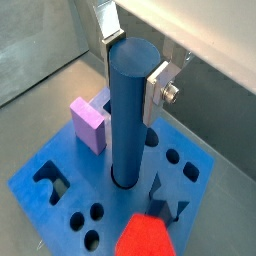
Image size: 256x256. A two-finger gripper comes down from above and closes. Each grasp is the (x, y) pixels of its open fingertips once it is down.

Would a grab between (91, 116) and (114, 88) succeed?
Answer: No

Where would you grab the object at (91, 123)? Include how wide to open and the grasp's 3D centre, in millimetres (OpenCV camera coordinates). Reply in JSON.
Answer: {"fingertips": [[71, 146], [102, 113]], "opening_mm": 66, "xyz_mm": [-59, 1, 247]}

